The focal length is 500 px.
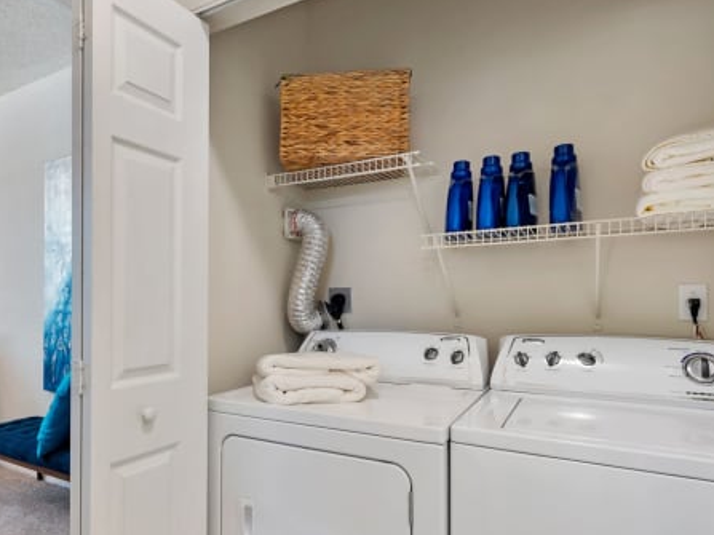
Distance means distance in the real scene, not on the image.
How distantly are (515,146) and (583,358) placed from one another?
31.1 inches

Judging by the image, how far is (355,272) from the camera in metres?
2.07

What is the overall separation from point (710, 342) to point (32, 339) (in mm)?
3592

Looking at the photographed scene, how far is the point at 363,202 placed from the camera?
206 cm

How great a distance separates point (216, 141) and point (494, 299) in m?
1.12

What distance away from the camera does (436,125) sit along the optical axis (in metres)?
2.00

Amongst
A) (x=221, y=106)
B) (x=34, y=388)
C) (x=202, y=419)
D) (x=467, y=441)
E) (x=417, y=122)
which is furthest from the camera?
(x=34, y=388)

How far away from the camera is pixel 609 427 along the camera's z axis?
1166 millimetres

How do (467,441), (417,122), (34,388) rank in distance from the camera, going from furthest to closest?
(34,388)
(417,122)
(467,441)

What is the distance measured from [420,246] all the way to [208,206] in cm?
84

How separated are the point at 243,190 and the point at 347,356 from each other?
70cm

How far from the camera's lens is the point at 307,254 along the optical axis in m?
1.92

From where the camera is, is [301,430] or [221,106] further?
[221,106]

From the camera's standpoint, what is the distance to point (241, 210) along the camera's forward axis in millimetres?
1731

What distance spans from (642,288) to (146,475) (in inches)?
62.4

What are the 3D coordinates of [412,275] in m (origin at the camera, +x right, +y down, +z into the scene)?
(0.21, 0.04, 1.98)

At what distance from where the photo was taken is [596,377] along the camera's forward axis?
1457 mm

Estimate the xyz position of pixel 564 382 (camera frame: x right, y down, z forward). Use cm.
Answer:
(59, 34, 148)

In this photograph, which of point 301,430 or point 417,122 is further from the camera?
point 417,122

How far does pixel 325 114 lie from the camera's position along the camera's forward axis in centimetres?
171

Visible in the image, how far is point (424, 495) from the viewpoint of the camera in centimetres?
112

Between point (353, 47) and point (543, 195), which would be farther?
point (353, 47)

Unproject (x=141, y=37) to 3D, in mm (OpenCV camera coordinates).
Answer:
(-536, -562, 1224)
